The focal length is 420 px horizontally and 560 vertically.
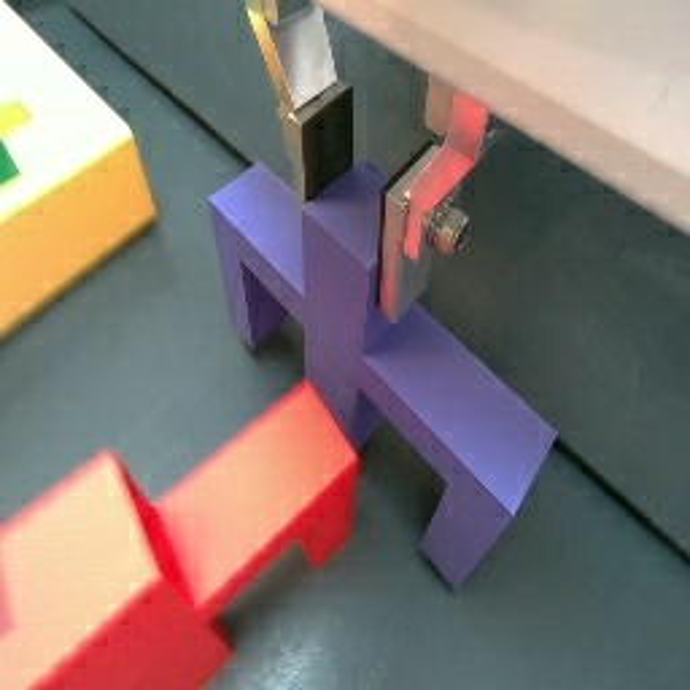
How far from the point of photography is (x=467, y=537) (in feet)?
0.52

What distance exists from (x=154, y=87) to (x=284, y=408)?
32.0 centimetres

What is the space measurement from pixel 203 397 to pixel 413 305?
127 millimetres

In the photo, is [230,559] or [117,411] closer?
[230,559]

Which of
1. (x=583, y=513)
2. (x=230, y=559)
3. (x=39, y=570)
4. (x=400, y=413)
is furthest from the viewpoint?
(x=583, y=513)

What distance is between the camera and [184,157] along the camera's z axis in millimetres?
328

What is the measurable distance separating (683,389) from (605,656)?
9.7 cm

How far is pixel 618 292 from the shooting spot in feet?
0.67

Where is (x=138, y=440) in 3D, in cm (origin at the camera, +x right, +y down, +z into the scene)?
(-10.5, 3.8, 22.1)

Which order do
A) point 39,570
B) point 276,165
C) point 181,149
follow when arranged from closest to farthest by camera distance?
point 39,570 → point 276,165 → point 181,149

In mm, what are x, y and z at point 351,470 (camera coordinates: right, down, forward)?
(5, 34, 149)

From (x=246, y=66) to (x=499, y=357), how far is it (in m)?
0.24

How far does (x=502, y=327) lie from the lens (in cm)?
23.0

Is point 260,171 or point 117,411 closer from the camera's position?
point 260,171

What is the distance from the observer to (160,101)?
362 millimetres

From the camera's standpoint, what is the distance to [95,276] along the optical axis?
0.27 metres

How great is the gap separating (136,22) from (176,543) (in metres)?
0.38

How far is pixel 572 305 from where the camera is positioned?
0.697 feet

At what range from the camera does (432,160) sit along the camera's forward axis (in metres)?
0.11

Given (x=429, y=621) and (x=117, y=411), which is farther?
(x=117, y=411)

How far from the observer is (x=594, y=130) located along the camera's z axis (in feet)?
0.20

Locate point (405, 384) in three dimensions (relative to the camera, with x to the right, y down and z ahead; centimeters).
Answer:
(2.5, 1.1, 15.2)
